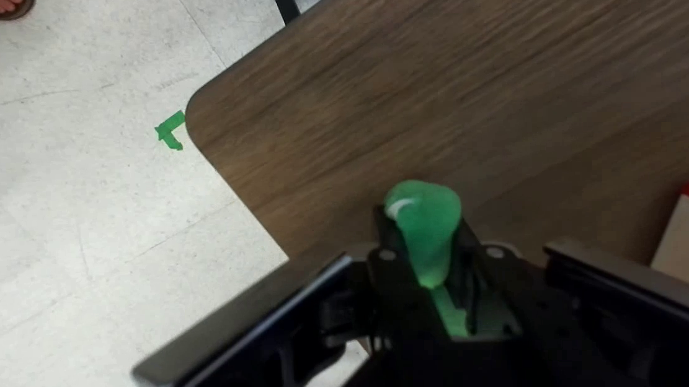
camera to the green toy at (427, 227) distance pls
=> Roughly 14.9 cm
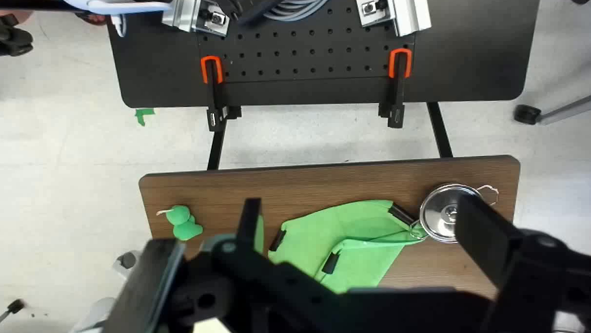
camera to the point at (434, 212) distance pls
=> Roughly 55.3 cm
